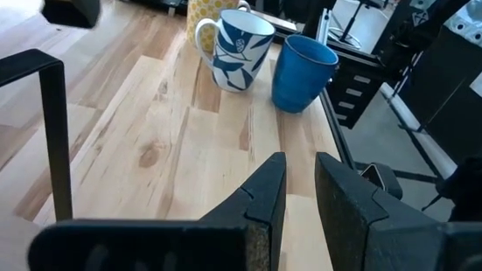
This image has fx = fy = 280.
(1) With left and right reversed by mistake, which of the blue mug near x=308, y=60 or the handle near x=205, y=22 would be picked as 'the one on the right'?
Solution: the handle
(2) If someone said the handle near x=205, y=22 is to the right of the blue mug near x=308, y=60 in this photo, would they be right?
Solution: no
